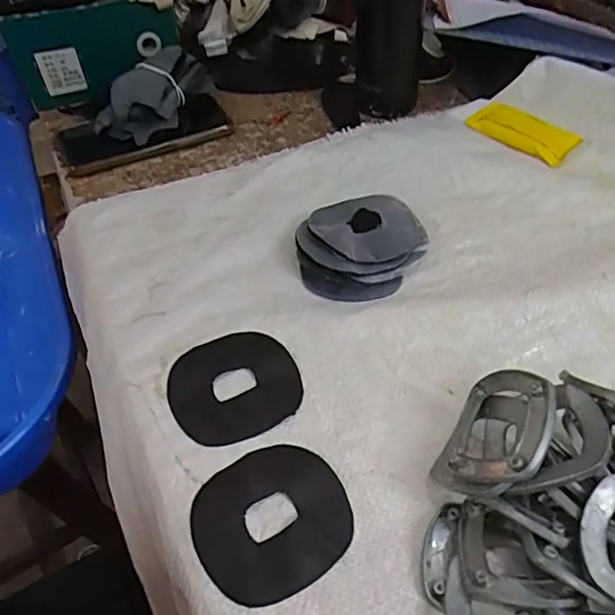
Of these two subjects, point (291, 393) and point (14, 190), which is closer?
point (291, 393)

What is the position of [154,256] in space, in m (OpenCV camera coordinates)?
(-0.120, -0.040, 0.434)

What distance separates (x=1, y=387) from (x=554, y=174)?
0.649 meters

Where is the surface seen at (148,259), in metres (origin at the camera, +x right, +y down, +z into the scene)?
(-0.124, -0.038, 0.432)

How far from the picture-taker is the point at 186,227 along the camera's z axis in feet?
1.506

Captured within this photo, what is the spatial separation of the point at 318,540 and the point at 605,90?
47.5 cm

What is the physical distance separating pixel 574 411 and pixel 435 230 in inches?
8.39

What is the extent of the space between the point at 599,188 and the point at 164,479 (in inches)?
16.78

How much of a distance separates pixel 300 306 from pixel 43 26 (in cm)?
40.0

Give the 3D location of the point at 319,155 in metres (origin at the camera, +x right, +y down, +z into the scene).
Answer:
(0.011, -0.145, 0.528)

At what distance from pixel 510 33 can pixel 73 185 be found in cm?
45.8

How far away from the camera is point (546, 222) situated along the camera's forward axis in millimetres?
462

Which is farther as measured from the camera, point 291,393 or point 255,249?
point 255,249

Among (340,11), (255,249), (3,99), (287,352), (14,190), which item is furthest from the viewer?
(3,99)

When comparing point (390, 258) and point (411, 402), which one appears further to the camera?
point (390, 258)

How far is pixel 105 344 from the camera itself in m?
0.397

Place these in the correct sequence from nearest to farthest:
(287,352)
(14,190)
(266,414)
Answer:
(266,414) → (287,352) → (14,190)

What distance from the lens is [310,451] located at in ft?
1.058

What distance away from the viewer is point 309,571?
278 millimetres

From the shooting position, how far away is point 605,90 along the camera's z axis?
0.510 m

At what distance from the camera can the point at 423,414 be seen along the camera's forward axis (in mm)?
337

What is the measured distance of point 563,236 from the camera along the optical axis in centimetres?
44.9

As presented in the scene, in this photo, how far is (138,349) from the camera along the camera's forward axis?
373 mm
